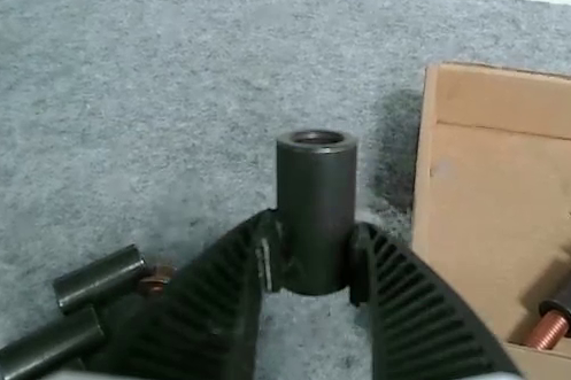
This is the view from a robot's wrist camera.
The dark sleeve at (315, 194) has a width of 1.9 cm.
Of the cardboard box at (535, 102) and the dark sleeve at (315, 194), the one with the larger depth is the cardboard box.
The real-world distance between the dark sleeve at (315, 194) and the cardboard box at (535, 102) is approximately 20.8 cm.
